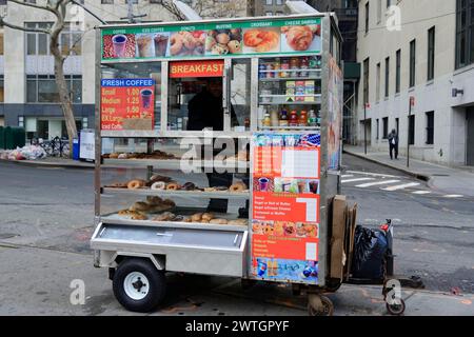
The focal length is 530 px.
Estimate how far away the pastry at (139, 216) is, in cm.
535.2
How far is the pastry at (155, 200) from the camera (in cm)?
589.5
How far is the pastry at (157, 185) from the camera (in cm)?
542.8
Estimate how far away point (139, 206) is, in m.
5.697
